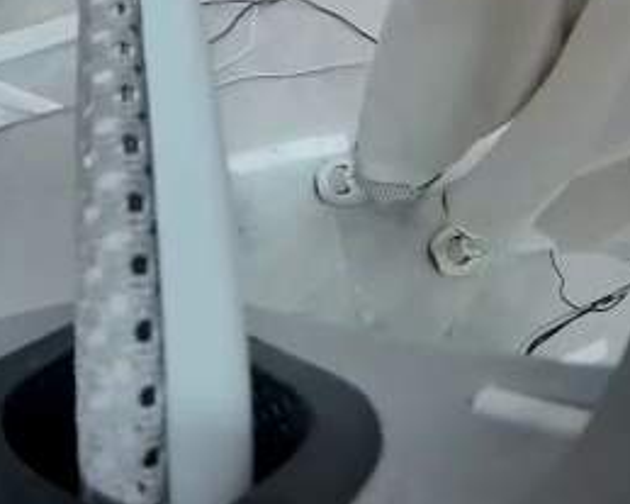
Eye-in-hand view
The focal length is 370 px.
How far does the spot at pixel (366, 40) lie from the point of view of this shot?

91.8 centimetres from the camera.

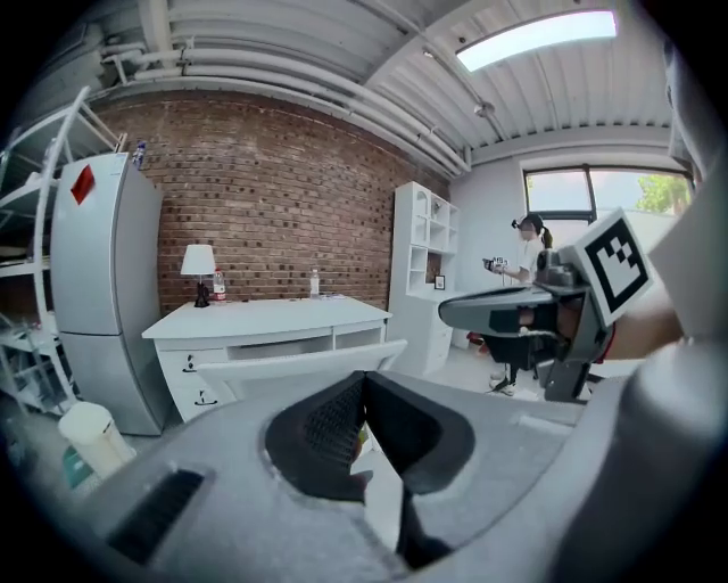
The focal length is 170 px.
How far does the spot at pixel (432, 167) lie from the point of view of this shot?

216.6 centimetres from the camera.

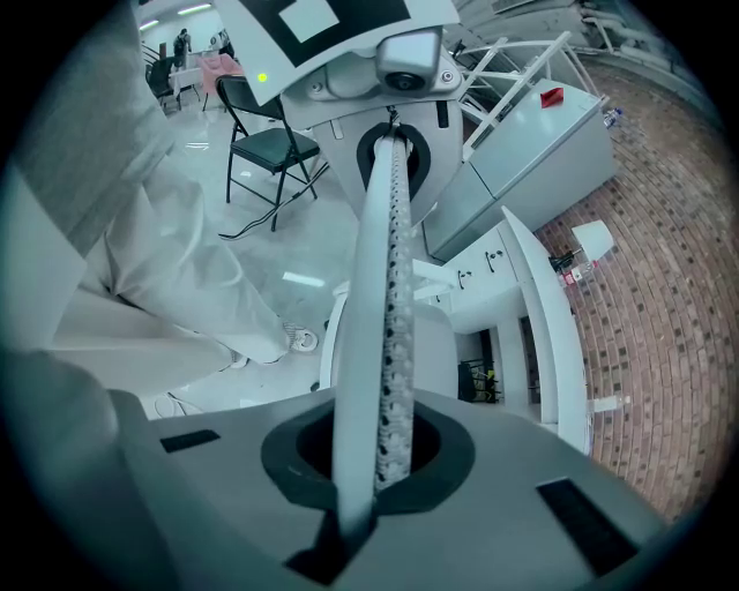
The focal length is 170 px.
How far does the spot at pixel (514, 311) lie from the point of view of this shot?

79.4 centimetres from the camera.

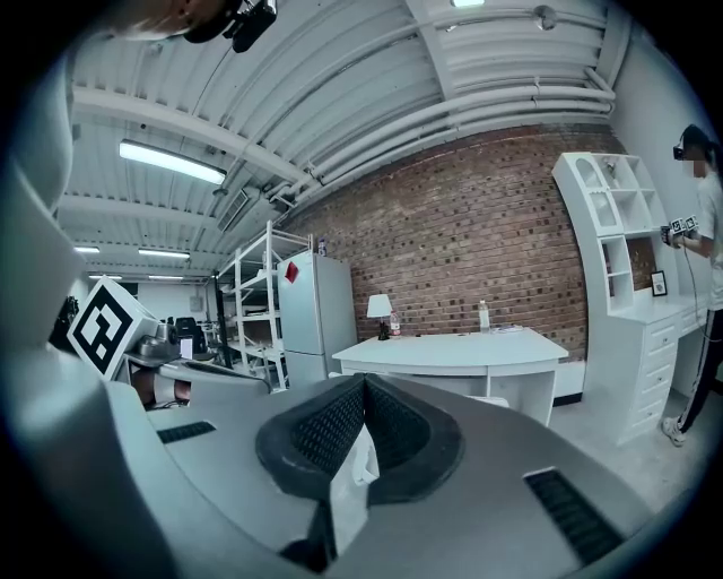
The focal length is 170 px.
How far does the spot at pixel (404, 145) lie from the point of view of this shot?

140.5 centimetres from the camera.

